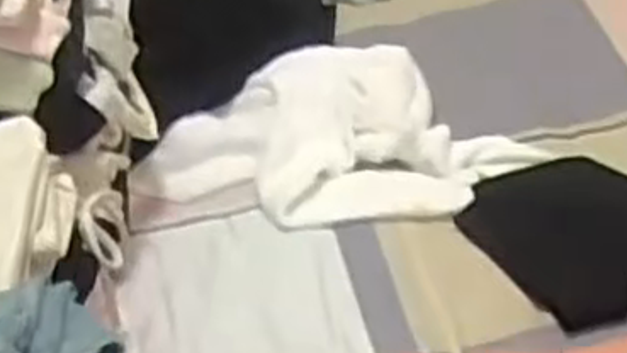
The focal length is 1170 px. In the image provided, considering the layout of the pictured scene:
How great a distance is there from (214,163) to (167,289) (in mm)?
217

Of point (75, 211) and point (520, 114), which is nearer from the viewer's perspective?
point (75, 211)

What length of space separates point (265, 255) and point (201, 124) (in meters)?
0.24

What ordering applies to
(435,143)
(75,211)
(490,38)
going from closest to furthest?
1. (75,211)
2. (435,143)
3. (490,38)

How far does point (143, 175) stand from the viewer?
5.011 ft

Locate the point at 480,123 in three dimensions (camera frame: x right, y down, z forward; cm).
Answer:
(28.8, -9.2, 201.3)

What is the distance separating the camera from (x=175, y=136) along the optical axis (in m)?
1.55

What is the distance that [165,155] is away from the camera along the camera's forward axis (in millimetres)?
1540

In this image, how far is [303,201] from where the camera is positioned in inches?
57.27

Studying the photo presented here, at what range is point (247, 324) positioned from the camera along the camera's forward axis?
4.423 feet

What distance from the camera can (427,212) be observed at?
1426 mm

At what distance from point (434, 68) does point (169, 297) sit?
0.72 m

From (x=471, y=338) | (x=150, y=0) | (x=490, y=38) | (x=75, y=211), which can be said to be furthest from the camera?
(x=490, y=38)

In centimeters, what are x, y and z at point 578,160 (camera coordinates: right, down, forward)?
(33.0, -2.0, 144.7)

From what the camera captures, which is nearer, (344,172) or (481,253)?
(481,253)

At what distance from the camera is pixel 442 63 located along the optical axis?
1903mm

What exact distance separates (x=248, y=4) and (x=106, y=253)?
0.61 metres

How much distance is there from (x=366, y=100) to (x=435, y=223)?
230 mm

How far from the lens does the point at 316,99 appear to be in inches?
61.60

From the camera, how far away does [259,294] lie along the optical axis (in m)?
1.38

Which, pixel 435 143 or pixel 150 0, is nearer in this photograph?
pixel 435 143

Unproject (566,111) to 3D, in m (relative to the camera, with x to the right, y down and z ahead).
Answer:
(0.445, -0.115, 2.040)

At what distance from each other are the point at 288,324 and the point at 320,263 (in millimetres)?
94
